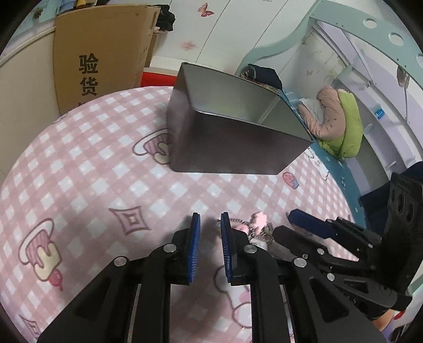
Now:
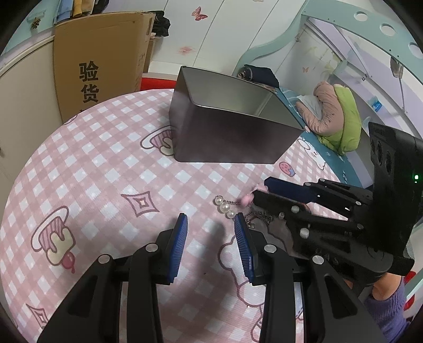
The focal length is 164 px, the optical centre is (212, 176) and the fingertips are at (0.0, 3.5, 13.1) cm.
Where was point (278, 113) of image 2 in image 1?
[285, 122]
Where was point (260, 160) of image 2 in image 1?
[263, 170]
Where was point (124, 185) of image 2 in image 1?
[113, 198]
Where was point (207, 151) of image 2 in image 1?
[206, 160]
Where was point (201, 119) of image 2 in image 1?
[201, 126]
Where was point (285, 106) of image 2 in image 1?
[293, 113]
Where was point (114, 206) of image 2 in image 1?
[101, 222]
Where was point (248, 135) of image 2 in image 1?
[252, 144]
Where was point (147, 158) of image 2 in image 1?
[139, 167]
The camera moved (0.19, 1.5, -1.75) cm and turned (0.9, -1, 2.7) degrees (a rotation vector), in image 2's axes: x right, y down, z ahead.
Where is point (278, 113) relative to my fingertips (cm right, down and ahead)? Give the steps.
Match in image 1: (285, 122)
Lens distortion: too large to triangulate
Estimated depth: about 21.1 cm
Right of the camera: about 9.6 cm
Down from the camera: about -9.2 cm
Offset = (right, down, depth) - fingertips = (9.6, -9.2, 21.1) - (0.0, 3.5, 13.1) = (9.6, -12.7, 8.0) cm
Would closing now pinch that exact spot? no
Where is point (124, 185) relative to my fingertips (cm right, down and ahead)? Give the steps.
Match in image 1: (113, 198)
Lens distortion: too large to triangulate
Estimated depth: about 13.1 cm
Right of the camera: about -7.8 cm
Down from the camera: about 0.8 cm
Offset = (right, down, depth) - fingertips = (-7.8, 0.8, 13.1) - (0.0, 3.5, 13.1) = (-7.8, -2.7, 0.0) cm
Would closing now pinch that exact spot? no
